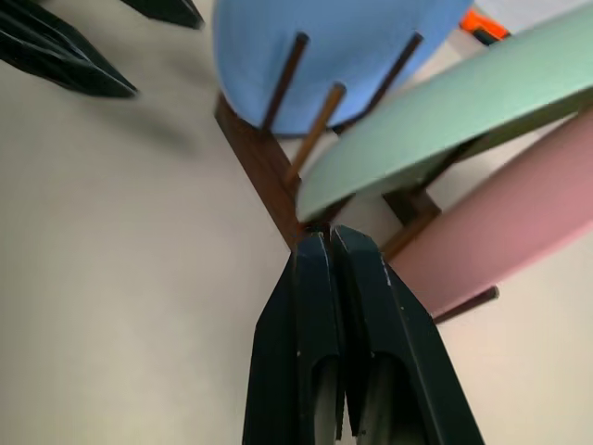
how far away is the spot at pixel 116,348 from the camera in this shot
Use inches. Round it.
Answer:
It's 7 inches away.
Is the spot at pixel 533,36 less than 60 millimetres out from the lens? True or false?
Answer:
False.
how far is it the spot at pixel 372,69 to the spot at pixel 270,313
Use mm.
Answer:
About 259 millimetres, straight-line.
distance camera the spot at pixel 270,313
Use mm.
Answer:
Depth: 67 millimetres.
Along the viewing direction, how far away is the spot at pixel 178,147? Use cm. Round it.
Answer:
I'd say 24 centimetres.
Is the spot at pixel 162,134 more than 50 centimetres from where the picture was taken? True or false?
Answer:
False.
